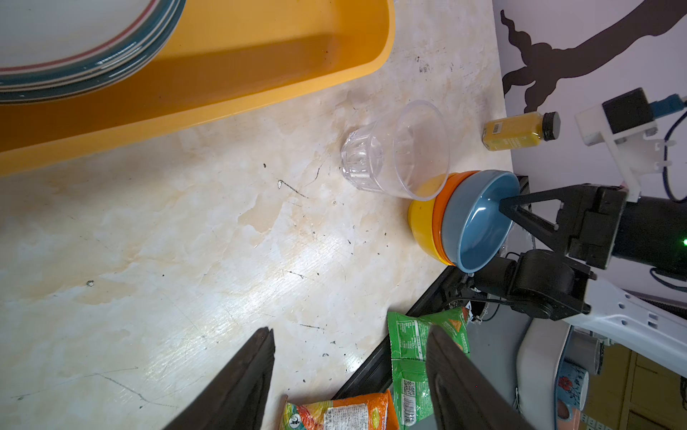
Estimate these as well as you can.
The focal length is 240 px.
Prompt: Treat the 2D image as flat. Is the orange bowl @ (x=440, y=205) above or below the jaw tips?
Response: Above.

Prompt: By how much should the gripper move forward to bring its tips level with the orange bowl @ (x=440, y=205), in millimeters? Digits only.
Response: 180

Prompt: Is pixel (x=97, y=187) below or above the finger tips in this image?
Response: Above.

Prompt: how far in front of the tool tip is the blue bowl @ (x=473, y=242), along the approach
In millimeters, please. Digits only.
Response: 193

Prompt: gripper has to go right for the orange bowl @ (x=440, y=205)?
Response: Yes.

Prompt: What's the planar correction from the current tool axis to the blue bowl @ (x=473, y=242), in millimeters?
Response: 167 to the right / 92 down

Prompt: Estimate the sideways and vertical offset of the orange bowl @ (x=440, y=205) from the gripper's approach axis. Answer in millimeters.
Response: 109 to the right / 35 down

